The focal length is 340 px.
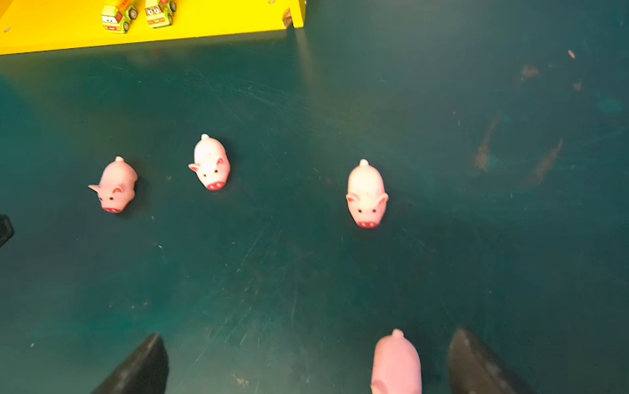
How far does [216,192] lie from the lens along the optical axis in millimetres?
330

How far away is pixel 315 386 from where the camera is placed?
25.8cm

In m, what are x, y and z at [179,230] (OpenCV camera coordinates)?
(-0.131, 0.028, 0.319)

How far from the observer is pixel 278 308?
281 mm

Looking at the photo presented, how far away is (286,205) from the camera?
0.314 meters

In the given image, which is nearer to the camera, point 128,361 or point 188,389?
point 128,361

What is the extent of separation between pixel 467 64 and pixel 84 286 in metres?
0.429

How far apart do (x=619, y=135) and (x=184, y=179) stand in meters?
0.400

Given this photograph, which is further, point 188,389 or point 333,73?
point 333,73

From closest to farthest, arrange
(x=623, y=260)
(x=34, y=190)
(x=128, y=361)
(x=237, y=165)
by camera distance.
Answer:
(x=128, y=361)
(x=623, y=260)
(x=237, y=165)
(x=34, y=190)

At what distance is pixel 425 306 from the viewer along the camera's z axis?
26.8cm

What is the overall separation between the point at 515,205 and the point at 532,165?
0.041 m

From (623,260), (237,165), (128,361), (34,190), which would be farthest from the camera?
(34,190)

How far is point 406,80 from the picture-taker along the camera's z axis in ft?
1.152

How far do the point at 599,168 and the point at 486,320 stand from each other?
0.513ft

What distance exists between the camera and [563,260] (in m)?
0.267

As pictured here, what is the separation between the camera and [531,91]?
32.6cm

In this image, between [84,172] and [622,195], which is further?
[84,172]

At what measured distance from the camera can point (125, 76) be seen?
41.4 centimetres

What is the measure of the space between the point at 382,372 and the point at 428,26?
0.333 metres

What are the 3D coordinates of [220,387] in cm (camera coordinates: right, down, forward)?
(-7.3, 13.3, 26.5)

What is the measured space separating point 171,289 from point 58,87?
13.08 inches

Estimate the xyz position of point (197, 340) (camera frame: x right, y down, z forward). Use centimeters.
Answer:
(-9.7, 10.7, 28.0)
